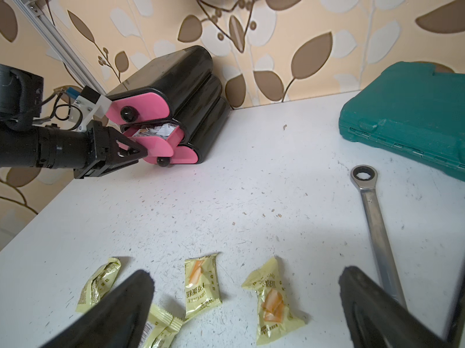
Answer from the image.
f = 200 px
Compute the distance along the gripper's forward axis from the finger tips to the ratchet wrench. Approximately 8.8 centimeters.
Give the horizontal offset in the image from the fingertips to the ratchet wrench. About 16.3 centimeters right.
